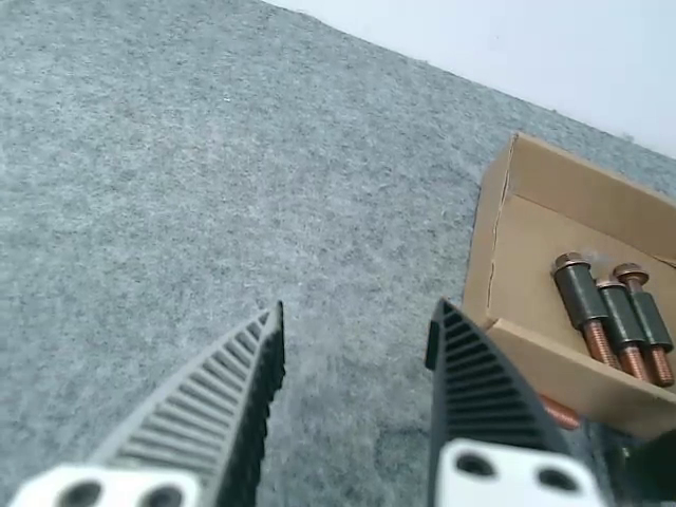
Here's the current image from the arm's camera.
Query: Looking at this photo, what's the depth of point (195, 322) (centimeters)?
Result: 20.9 centimeters
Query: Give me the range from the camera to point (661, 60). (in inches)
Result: 15.4 inches
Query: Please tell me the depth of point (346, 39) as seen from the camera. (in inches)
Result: 16.4 inches
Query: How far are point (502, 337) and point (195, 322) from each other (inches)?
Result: 5.2 inches
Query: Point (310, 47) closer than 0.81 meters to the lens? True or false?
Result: true
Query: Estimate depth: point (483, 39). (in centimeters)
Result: 41.0 centimeters
